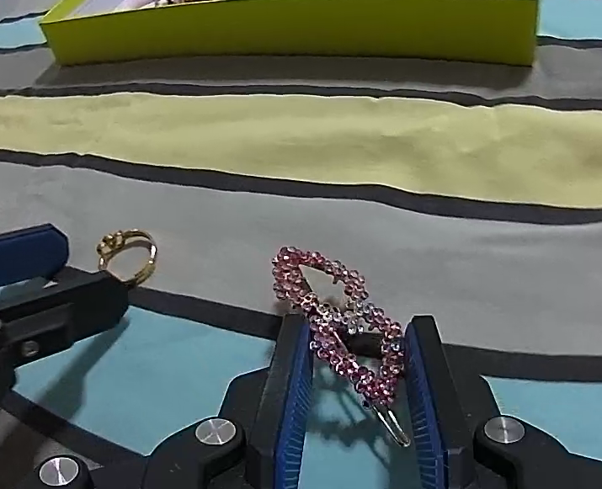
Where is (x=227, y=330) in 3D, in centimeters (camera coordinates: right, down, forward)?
(-2.2, 2.6, 15.4)

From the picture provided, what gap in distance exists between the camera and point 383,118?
188 millimetres

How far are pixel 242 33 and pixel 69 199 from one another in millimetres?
109

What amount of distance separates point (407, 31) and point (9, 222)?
195 millimetres

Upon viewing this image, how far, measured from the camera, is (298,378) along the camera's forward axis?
98mm

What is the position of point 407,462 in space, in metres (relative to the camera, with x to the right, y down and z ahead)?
(0.025, 0.054, 0.118)

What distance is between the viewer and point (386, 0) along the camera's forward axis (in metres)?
0.189

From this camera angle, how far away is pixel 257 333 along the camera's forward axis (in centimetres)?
15.1

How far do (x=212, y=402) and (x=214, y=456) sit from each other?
0.069 metres

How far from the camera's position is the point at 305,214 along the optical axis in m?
0.172

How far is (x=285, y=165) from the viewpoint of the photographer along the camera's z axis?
18.7 cm

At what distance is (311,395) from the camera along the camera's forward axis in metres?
0.135

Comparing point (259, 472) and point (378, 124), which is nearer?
point (259, 472)

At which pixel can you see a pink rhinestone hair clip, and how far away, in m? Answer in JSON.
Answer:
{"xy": [337, 324], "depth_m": 0.134}

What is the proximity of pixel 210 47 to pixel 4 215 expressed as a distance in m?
0.130

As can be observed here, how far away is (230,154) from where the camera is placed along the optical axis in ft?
0.649

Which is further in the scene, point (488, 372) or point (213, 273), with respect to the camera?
point (213, 273)
